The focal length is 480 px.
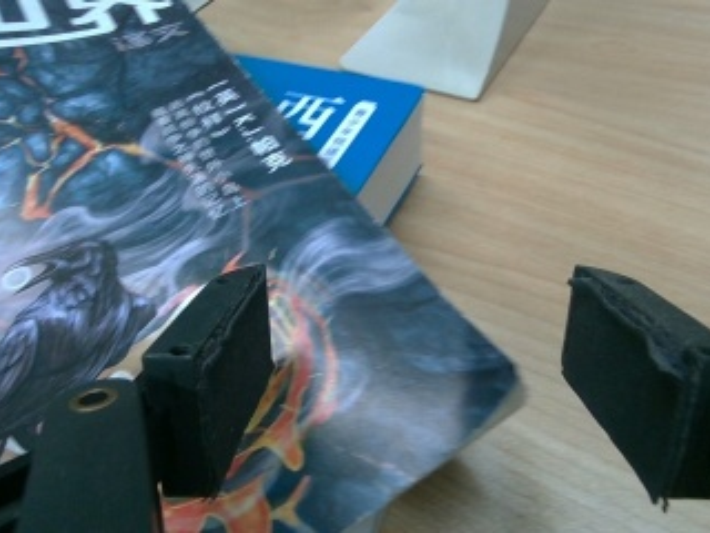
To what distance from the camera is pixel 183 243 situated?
0.401 ft

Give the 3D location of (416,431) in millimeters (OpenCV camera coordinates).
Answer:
(10, 28, 80)

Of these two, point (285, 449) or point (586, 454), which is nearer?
point (285, 449)

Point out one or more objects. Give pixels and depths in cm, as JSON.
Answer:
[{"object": "cover", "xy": [74, 223], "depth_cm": 13.0}, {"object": "blue book", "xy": [338, 116], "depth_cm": 16.8}]

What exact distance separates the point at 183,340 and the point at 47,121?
145mm

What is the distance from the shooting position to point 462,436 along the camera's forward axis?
3.14 inches

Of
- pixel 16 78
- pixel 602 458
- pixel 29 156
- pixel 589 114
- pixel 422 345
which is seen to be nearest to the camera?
pixel 422 345

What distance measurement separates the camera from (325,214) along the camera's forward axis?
0.431 feet

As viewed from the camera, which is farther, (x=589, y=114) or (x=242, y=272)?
(x=589, y=114)

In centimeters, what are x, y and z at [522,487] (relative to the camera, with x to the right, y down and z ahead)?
(4.7, 6.2, 13.2)

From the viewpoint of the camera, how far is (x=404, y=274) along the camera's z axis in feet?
0.319

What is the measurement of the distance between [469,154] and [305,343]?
14.9cm

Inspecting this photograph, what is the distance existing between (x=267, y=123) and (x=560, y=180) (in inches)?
4.70

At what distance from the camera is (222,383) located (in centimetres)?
6.9

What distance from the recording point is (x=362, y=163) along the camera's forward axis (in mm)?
153

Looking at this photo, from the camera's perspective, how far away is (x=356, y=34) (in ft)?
0.931

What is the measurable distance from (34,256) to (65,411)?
2.99 inches

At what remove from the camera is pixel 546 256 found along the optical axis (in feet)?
0.572
